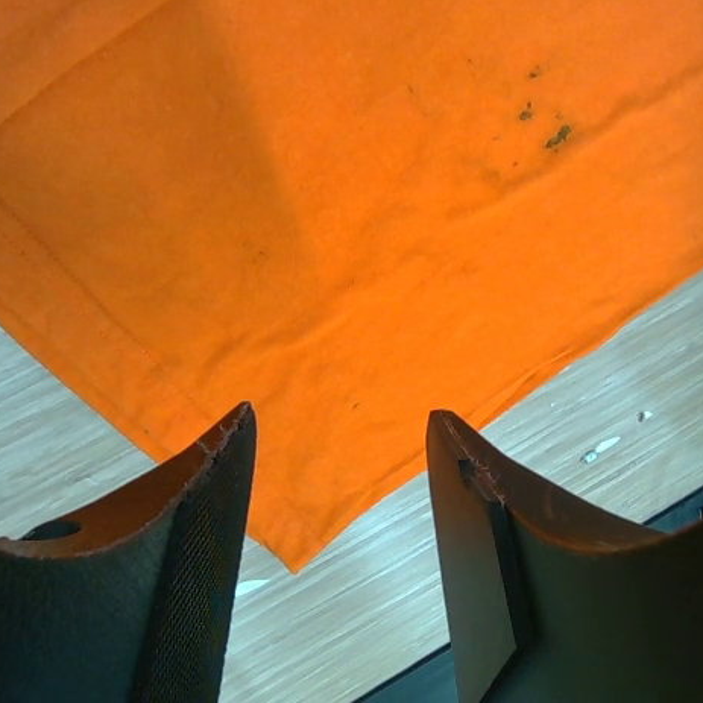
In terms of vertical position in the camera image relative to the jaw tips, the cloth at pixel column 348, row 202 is further up.
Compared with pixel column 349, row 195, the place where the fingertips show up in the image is lower.
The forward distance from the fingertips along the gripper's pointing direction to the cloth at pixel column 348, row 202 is 10.2 centimeters.
